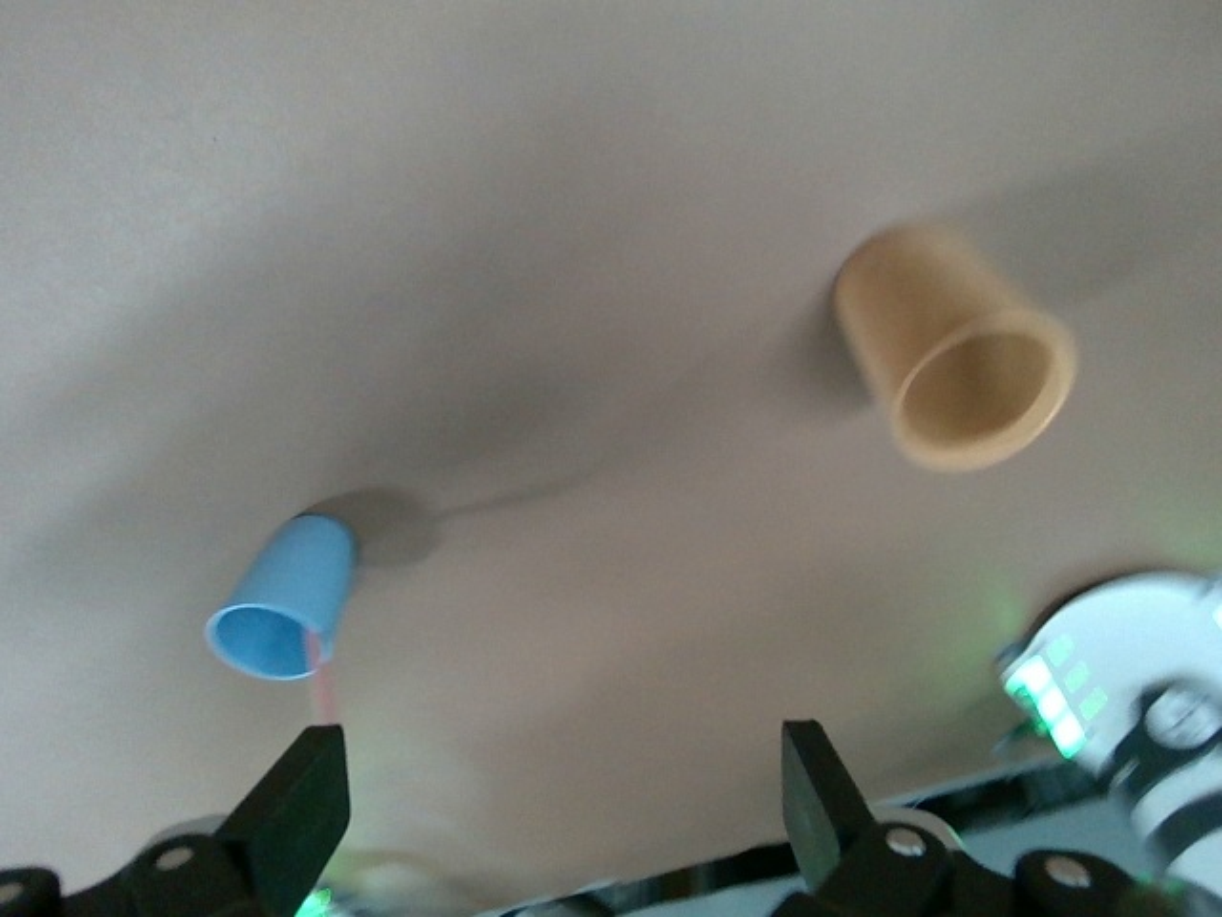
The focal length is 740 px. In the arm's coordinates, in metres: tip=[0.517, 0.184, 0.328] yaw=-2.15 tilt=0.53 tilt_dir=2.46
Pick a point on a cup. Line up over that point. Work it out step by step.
Cup: pixel (969, 371)
Spot straight below the gripper: (621, 224)
Error right in the picture ≈ 0.190 m
Error up in the picture ≈ -0.056 m
Picture right, in the arm's axes = (cos(yaw), sin(yaw)) = (cos(-2.15), sin(-2.15)) = (-0.547, -0.837)
Picture up, in the arm's axes = (-sin(yaw), cos(yaw)) = (0.837, -0.547)
Move = error right × picture right + error up × picture up = 0.190 × (-0.547, -0.837) + (-0.056) × (0.837, -0.547) = (-0.151, -0.128) m
Target = tip + move = (0.517, 0.184) + (-0.151, -0.128) = (0.366, 0.056) m
Distance to move = √((-0.151)² + (-0.128)²) = 0.198 m
Already lined up (within 0.02 m)? 0.198 ≥ 0.02, so no
